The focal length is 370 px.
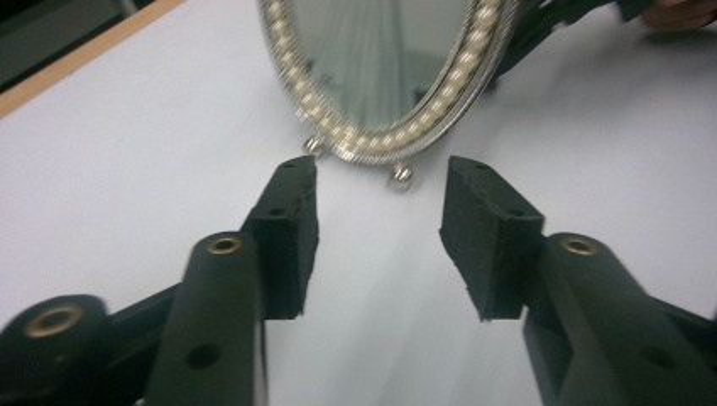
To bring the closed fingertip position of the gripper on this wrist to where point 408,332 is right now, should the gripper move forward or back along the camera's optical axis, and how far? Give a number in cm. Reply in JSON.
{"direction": "forward", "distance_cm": 3.0}

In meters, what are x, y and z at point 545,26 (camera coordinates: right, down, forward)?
(0.095, -0.089, 0.183)

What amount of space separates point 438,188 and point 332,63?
0.084 meters

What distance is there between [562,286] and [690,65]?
0.244 meters

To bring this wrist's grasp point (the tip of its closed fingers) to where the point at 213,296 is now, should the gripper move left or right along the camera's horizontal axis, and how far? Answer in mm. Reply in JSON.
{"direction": "left", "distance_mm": 35}

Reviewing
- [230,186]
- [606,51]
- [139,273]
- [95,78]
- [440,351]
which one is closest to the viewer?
[440,351]

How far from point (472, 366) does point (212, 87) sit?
0.255 m

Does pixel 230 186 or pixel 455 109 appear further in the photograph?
pixel 230 186

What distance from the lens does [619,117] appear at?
0.199 meters

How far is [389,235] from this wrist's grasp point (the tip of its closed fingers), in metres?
0.060

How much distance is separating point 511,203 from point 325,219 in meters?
0.114

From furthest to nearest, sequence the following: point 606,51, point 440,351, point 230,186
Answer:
point 606,51
point 230,186
point 440,351

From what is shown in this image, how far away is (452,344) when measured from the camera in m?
0.138

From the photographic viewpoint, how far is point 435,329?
0.142 metres

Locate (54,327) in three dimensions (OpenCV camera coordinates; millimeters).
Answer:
(-47, 19, 57)

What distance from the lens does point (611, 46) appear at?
0.240 m

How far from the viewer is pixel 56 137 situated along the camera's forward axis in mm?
261

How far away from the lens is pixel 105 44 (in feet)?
1.290

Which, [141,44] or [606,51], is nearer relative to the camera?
[606,51]

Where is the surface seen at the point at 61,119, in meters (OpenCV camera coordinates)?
(-0.224, -0.063, 0.276)

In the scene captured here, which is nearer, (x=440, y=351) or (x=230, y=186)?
(x=440, y=351)

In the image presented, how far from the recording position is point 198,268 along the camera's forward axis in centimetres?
6.9

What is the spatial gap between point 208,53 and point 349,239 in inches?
9.26

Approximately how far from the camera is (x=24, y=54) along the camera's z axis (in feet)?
4.445

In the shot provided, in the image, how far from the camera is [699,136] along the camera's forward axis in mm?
183

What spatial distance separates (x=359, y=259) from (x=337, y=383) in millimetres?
52

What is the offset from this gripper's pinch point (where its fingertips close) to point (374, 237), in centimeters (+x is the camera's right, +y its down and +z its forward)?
(-0.2, 1.0, 6.0)
